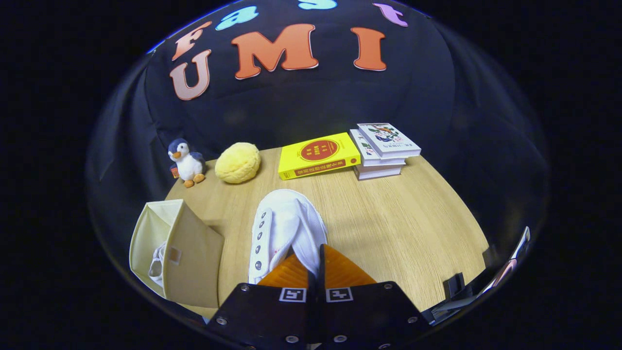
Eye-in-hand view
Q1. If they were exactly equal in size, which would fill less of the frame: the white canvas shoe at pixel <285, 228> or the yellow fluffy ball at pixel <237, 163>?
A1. The yellow fluffy ball.

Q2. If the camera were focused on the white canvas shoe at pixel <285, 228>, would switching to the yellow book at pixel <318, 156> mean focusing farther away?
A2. Yes.

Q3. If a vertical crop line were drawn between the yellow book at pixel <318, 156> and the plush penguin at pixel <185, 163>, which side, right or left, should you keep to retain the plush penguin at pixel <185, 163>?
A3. Left.

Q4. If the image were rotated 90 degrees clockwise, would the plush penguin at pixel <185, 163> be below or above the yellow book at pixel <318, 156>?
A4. Above.

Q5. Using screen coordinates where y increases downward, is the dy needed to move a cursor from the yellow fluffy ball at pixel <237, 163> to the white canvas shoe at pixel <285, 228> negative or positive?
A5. Positive.

